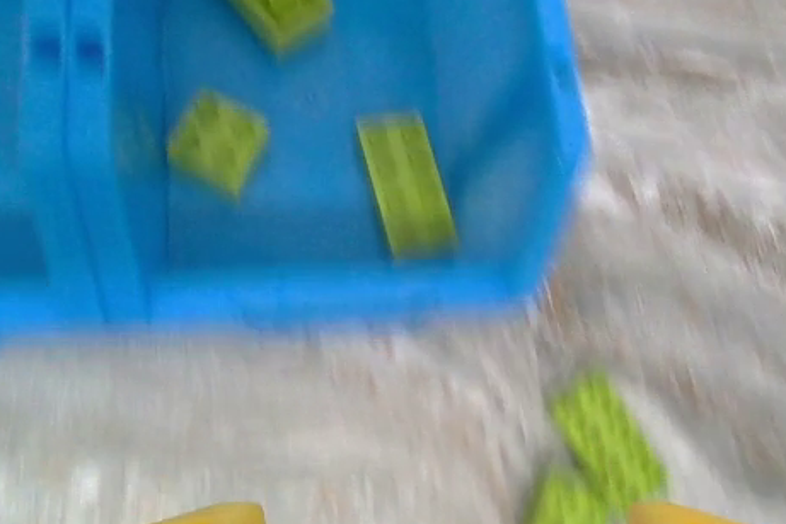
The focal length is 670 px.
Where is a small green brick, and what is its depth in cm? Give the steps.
Location: (411, 197)
Opposite edges: (387, 116), (427, 255)
Size in the image = sqrt((427 - 387)^2 + (255 - 116)^2) = 145 px
Physical size: about 6.8 cm
Depth = focal length * physical size / size in the image = 670 * 6.8 / 145 = 31.4 cm
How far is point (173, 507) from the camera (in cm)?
26.1
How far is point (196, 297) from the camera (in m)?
0.227
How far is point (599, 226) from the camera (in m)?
0.341
